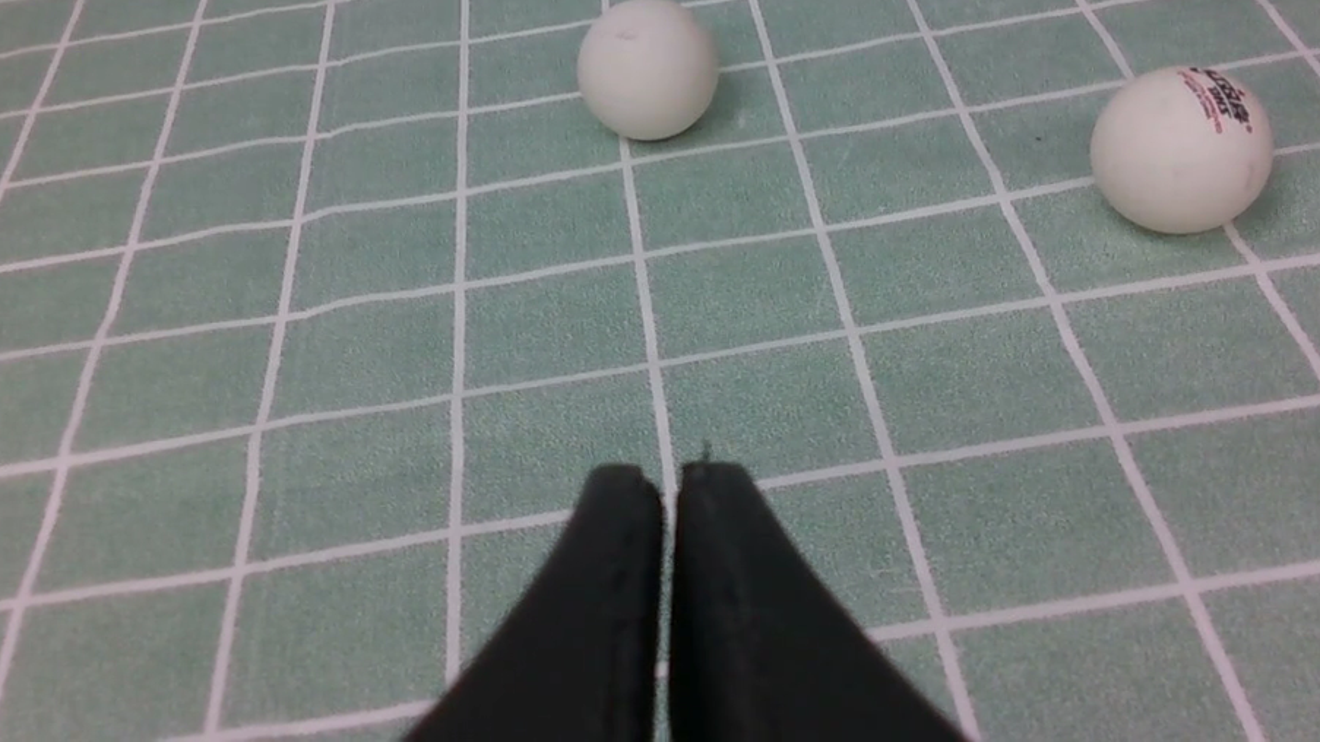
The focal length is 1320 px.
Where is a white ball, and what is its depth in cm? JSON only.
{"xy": [1180, 130], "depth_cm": 30.6}
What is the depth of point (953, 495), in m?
0.276
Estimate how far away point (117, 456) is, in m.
0.319
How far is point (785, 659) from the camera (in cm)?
8.2
